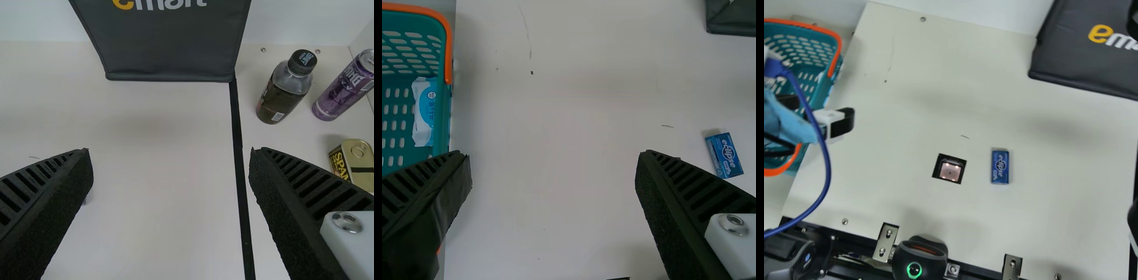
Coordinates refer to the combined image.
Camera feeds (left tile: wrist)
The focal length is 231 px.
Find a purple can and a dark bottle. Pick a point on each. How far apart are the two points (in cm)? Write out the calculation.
Purple can: at (347, 87), depth ≈ 41.1 cm
Dark bottle: at (284, 87), depth ≈ 39.0 cm
Offset across the image ≈ 12.4 cm
Depth offset = 41.1 - 39.0 = 2.1 cm
Total distance = √(offset across the image² + depth offset²) = √(12.4² + 2.1²) = 12.6 cm
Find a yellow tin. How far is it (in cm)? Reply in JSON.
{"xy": [353, 163], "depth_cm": 41.3}
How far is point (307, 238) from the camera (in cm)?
6.2
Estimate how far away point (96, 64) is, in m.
0.564
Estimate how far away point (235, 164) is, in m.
0.457
